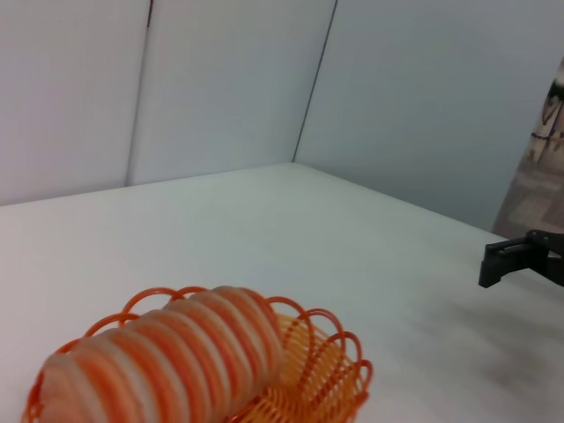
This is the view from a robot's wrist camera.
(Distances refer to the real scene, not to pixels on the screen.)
The direct distance between the point at [440, 77] and the point at [311, 100] works out to 8.2 in.
Looking through the camera, the point at [311, 100] is about 36.0 in away.
The point at [491, 122] sits 34.1 in from the camera.
